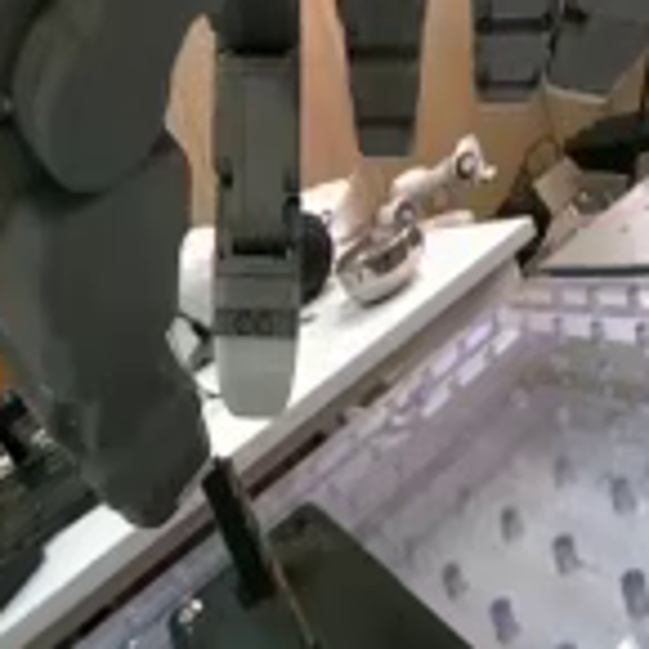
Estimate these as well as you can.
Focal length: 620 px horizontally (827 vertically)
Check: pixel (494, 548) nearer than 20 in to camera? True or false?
True.
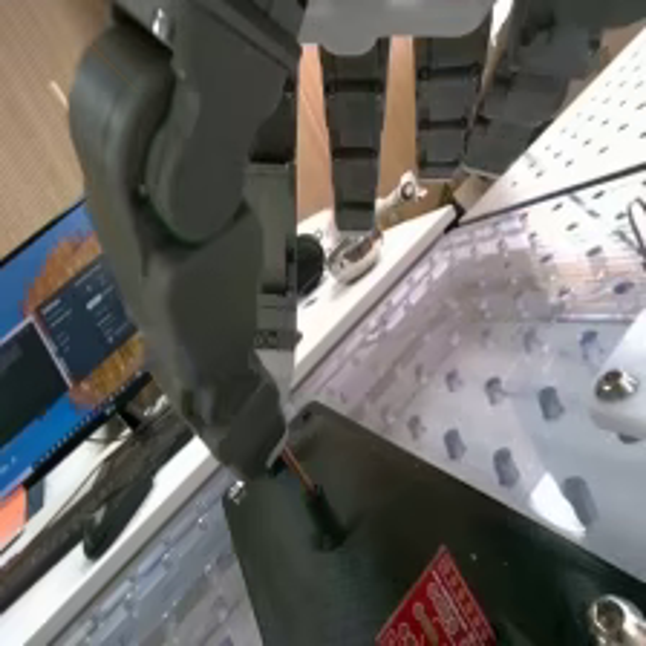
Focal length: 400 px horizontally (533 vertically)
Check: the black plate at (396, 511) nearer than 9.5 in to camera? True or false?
True.
